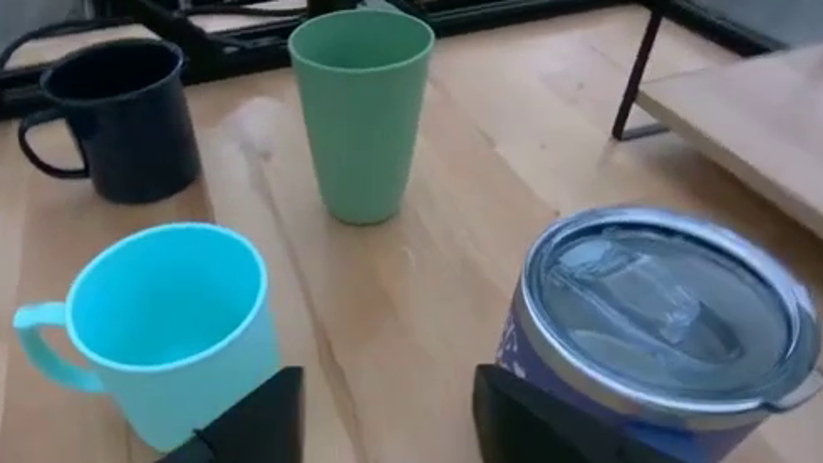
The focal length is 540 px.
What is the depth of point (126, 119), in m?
0.36
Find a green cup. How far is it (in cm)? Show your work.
Position in the image: (361, 106)
Edge pixels: (300, 97), (418, 120)
Span in the image = √((418 − 300)² + (120 − 97)²) = 120 px
Actual span ≈ 7.3 cm
Depth = focal length × actual span ÷ span in the image = 540 × 7.3 ÷ 120 = 32.9 cm
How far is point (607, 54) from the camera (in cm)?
54.8
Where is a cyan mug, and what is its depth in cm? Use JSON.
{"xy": [170, 326], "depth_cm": 28.7}
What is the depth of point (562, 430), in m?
0.07
